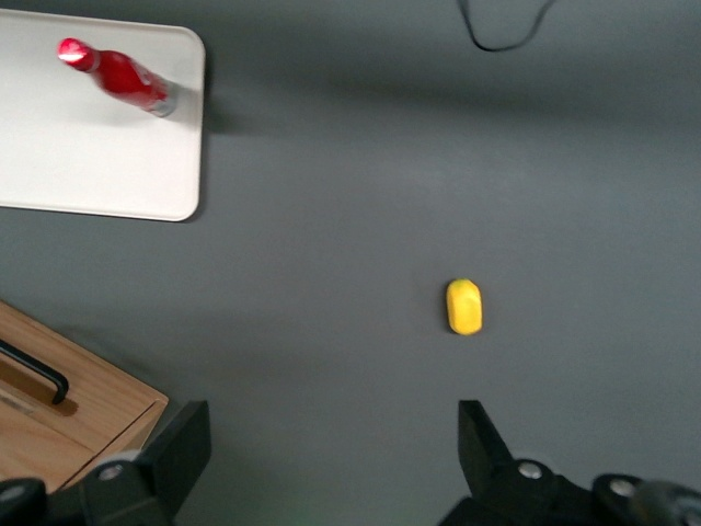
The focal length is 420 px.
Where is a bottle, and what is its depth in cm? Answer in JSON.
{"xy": [126, 77], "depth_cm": 47.8}
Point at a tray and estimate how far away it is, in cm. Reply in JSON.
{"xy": [99, 164], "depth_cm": 60.6}
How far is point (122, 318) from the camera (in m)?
0.636
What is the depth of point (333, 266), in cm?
62.7
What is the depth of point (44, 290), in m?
0.630
